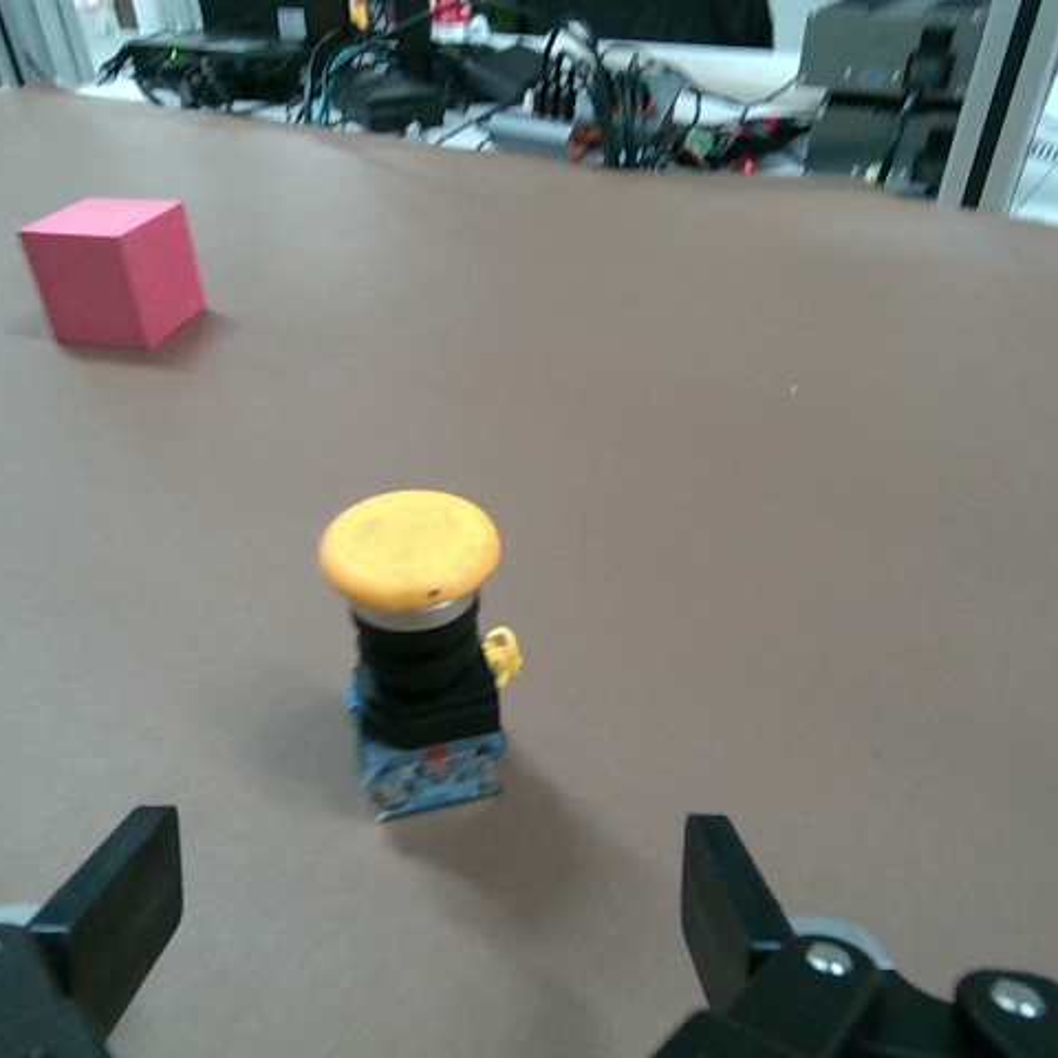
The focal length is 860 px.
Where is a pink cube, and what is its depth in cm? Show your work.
Location: (111, 258)
Opposite edges: (43, 298), (193, 248)
Span in the image = sqrt((193 - 43)^2 + (298 - 248)^2) = 158 px
True span ≈ 8.0 cm
Depth = focal length * true span / span in the image = 860 * 8.0 / 158 = 43.5 cm
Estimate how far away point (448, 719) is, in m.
0.200
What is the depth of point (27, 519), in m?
0.325
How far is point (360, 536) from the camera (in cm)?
18.6
